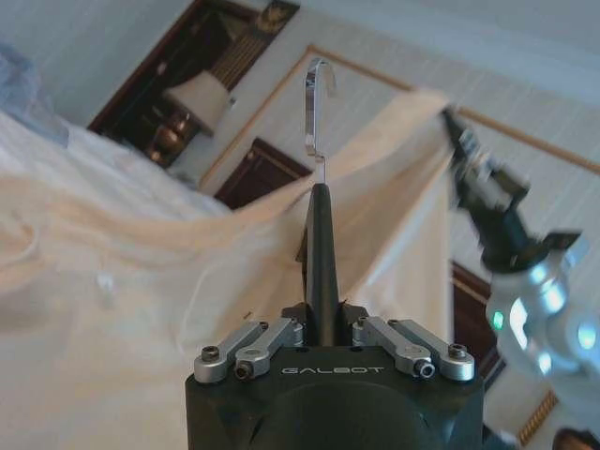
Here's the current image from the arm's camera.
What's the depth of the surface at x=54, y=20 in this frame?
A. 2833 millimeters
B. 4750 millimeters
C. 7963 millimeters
A
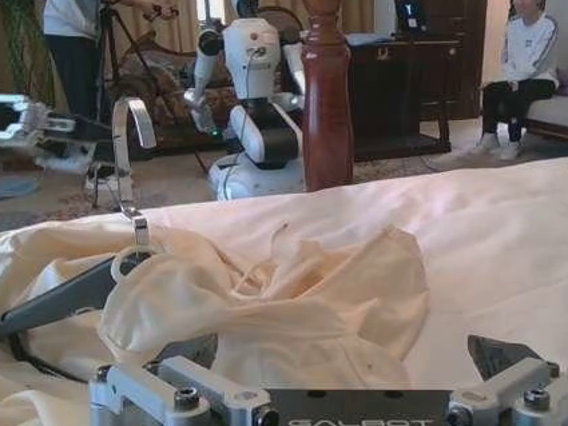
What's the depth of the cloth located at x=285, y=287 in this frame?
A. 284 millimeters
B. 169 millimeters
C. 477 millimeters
C
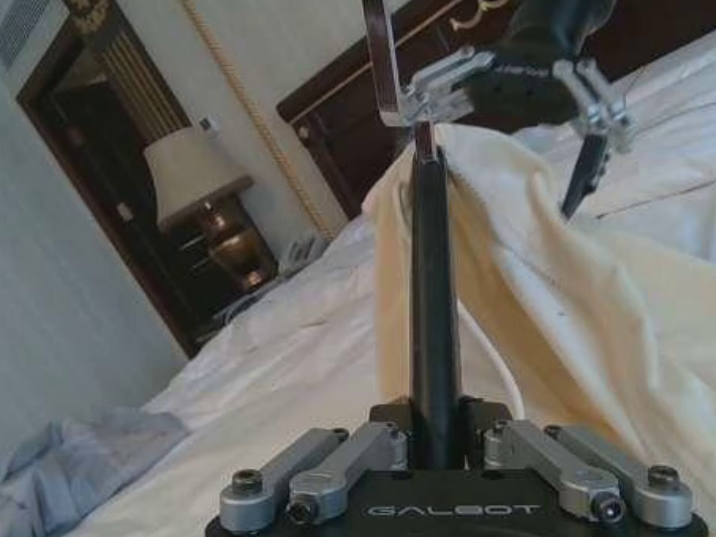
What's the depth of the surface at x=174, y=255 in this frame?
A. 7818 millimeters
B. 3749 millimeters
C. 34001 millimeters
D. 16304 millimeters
B
